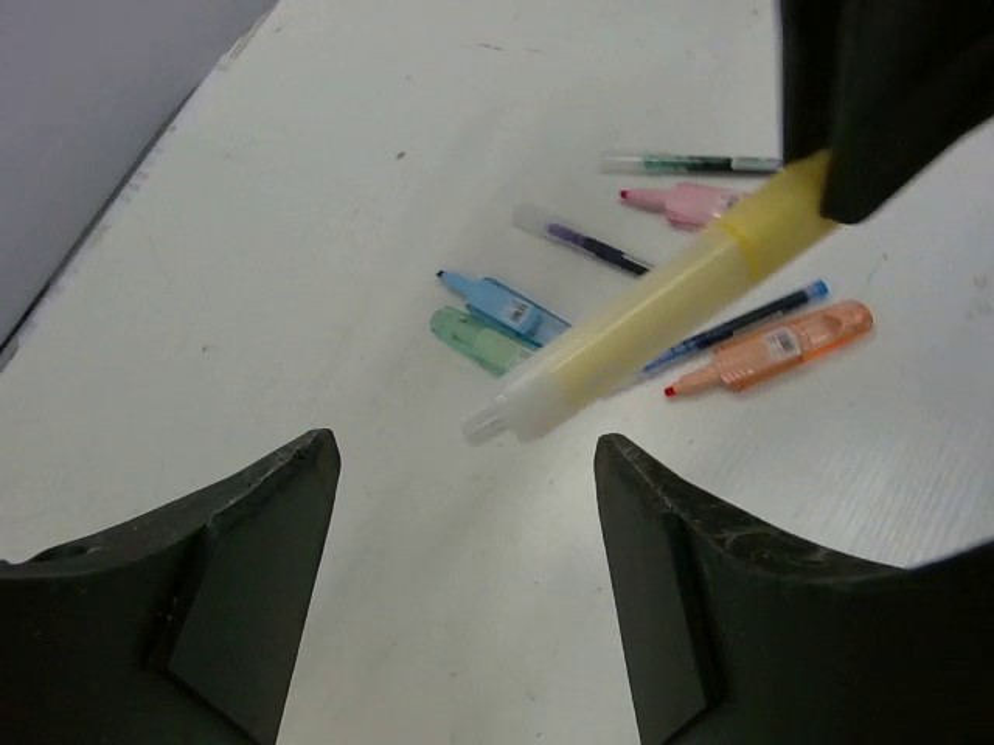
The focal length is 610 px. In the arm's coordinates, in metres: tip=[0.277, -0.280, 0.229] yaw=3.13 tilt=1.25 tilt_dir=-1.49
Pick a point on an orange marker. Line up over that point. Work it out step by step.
Orange marker: at (778, 348)
Where the gripper would land: (578, 534)
Offset right in the picture ≈ 0.117 m
Offset up in the picture ≈ 0.095 m
Picture right, in the arm's axes = (cos(yaw), sin(yaw)) = (cos(3.13), sin(3.13)) = (-1.000, 0.012)
Picture up, in the arm's axes = (-sin(yaw), cos(yaw)) = (-0.012, -1.000)
Move = offset right · picture right + offset up · picture up = 0.117 · (-1.000, 0.012) + 0.095 · (-0.012, -1.000) = (-0.118, -0.094) m
Target = tip + move = (0.277, -0.280) + (-0.118, -0.094) = (0.159, -0.374) m
Length of the move = √((-0.118)² + (-0.094)²) = 0.151 m
Lined up before moving (within 0.02 m)? 0.151 ≥ 0.02, so no
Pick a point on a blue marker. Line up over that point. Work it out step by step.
Blue marker: at (491, 301)
Where the gripper would land: (578, 534)
Offset right in the picture ≈ -0.046 m
Offset up in the picture ≈ 0.144 m
Picture right, in the arm's axes = (cos(yaw), sin(yaw)) = (cos(3.13), sin(3.13)) = (-1.000, 0.012)
Picture up, in the arm's axes = (-sin(yaw), cos(yaw)) = (-0.012, -1.000)
Move = offset right · picture right + offset up · picture up = -0.046 · (-1.000, 0.012) + 0.144 · (-0.012, -1.000) = (0.044, -0.145) m
Target = tip + move = (0.277, -0.280) + (0.044, -0.145) = (0.321, -0.425) m
Length of the move = √(0.044² + (-0.145)²) = 0.152 m
Lined up before moving (within 0.02 m)? 0.152 ≥ 0.02, so no
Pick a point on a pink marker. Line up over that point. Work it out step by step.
Pink marker: at (688, 205)
Where the gripper would land: (578, 534)
Offset right in the picture ≈ 0.081 m
Offset up in the picture ≈ 0.194 m
Picture right, in the arm's axes = (cos(yaw), sin(yaw)) = (cos(3.13), sin(3.13)) = (-1.000, 0.012)
Picture up, in the arm's axes = (-sin(yaw), cos(yaw)) = (-0.012, -1.000)
Move = offset right · picture right + offset up · picture up = 0.081 · (-1.000, 0.012) + 0.194 · (-0.012, -1.000) = (-0.083, -0.193) m
Target = tip + move = (0.277, -0.280) + (-0.083, -0.193) = (0.194, -0.473) m
Length of the move = √((-0.083)² + (-0.193)²) = 0.210 m
Lined up before moving (within 0.02 m)? 0.210 ≥ 0.02, so no
